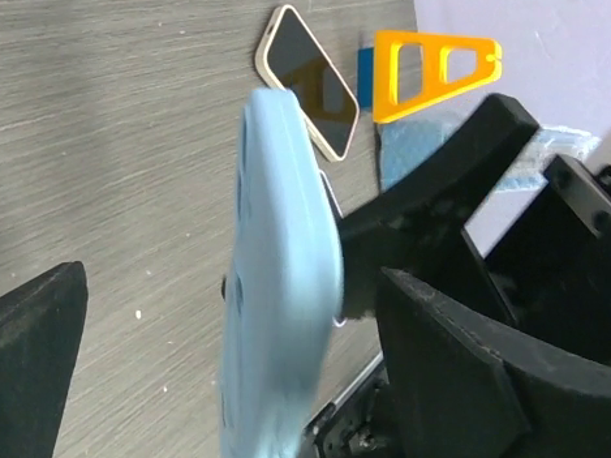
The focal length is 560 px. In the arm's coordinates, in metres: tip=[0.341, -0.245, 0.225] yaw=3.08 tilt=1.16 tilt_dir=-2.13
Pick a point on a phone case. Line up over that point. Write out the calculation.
Phone case: pixel (285, 256)
Spot straight below the gripper: (226, 275)
Error right in the picture ≈ -0.024 m (as if seen from straight overhead; perspective puts the point's pixel right of the landing spot)
Error up in the picture ≈ 0.006 m
Picture right, in the arm's axes = (cos(yaw), sin(yaw)) = (cos(3.08), sin(3.08)) = (-0.998, 0.062)
Picture up, in the arm's axes = (-sin(yaw), cos(yaw)) = (-0.062, -0.998)
Move = error right × picture right + error up × picture up = -0.024 × (-0.998, 0.062) + 0.006 × (-0.062, -0.998) = (0.024, -0.007) m
Target = tip + move = (0.341, -0.245) + (0.024, -0.007) = (0.365, -0.252) m
Length of the move = √(0.024² + (-0.007)²) = 0.025 m
Lined up already (within 0.02 m)? 0.025 ≥ 0.02, so no
